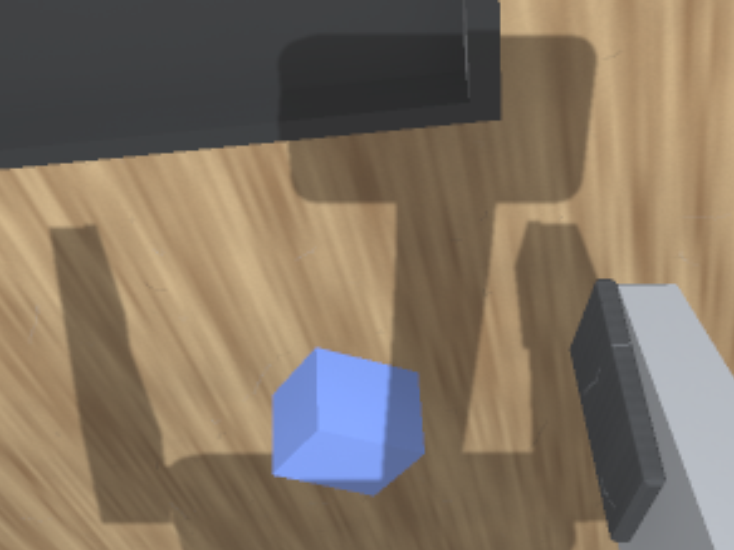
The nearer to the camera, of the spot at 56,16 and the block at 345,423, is the spot at 56,16.
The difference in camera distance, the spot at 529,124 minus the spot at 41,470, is -4.2 in.
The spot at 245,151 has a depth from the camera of 8.8 in.
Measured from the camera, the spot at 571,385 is 11.8 in away.
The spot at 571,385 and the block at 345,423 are 2.4 in apart.
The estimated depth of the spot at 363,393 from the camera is 11.1 in.
